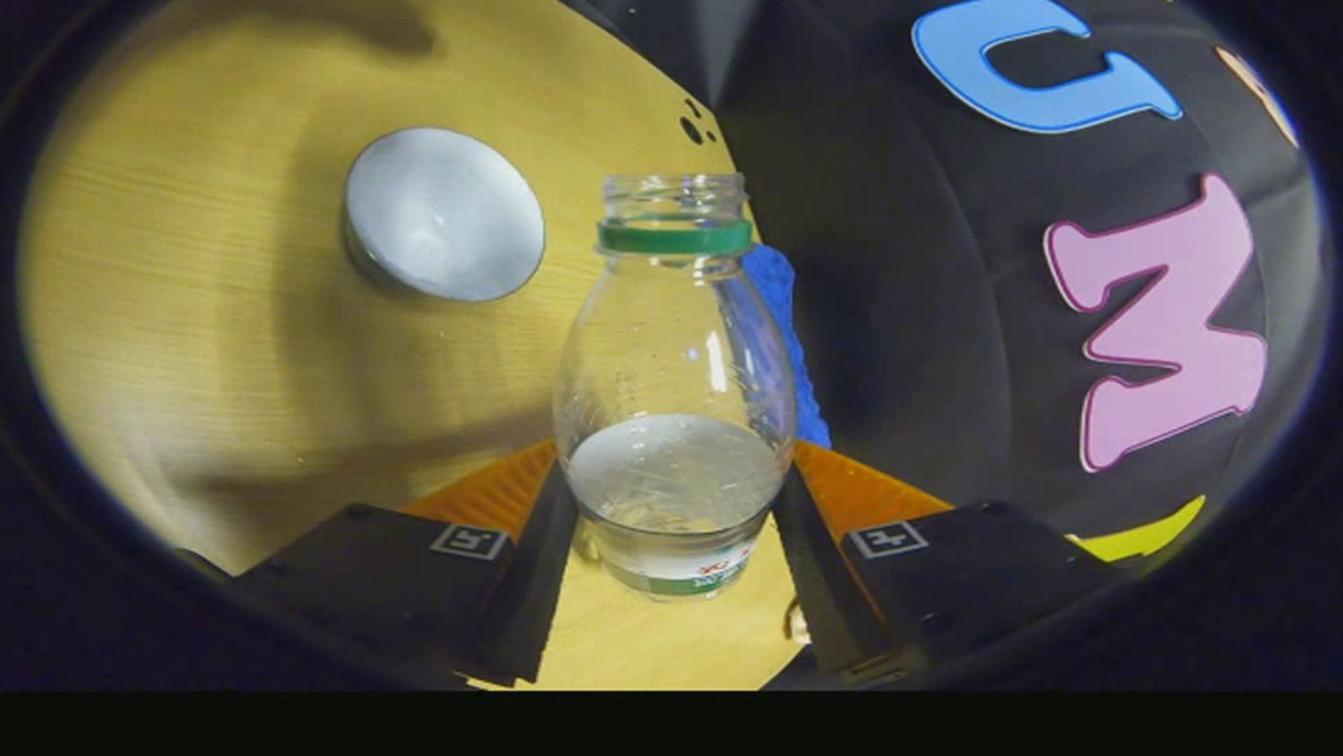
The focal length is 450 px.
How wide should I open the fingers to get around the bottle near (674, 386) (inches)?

About 2.2 in

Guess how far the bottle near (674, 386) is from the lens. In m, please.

About 0.094 m

